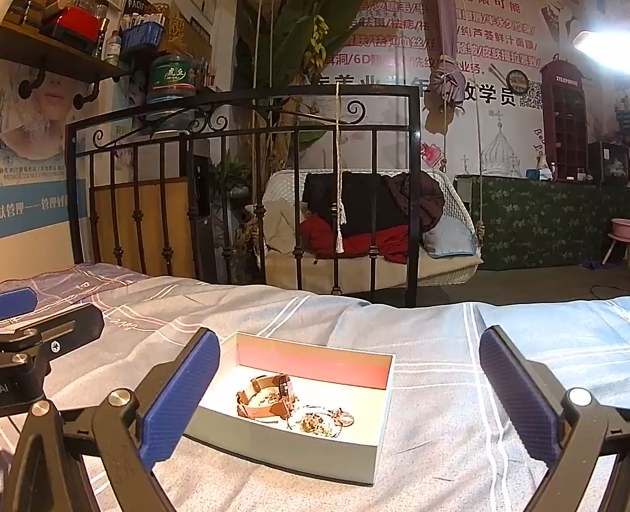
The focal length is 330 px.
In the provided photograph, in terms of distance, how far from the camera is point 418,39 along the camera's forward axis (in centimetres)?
226.4

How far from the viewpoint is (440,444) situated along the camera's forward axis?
9.54 inches

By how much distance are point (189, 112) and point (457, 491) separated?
1634 millimetres

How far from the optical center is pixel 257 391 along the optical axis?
33.3 cm

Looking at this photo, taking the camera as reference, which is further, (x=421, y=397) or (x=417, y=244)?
(x=417, y=244)

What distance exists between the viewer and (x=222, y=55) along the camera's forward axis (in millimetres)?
2156

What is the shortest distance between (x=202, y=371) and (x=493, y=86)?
3.136 metres

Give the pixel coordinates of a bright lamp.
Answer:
[623, 50]

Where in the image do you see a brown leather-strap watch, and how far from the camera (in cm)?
(267, 396), 32.5 cm

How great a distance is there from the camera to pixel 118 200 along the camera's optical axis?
100.1cm

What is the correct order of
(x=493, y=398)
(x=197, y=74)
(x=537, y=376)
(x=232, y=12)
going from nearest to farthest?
(x=537, y=376) → (x=493, y=398) → (x=197, y=74) → (x=232, y=12)

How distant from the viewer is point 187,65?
1.275 metres

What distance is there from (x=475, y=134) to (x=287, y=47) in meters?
1.734

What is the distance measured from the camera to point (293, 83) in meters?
1.986

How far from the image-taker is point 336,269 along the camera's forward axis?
0.979m

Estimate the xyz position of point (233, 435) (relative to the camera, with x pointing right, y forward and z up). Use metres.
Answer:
(-0.072, 0.240, -0.152)

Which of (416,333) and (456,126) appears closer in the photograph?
(416,333)

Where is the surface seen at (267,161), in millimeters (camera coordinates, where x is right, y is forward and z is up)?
(-318, 2062, 616)

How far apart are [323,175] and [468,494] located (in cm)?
166.2
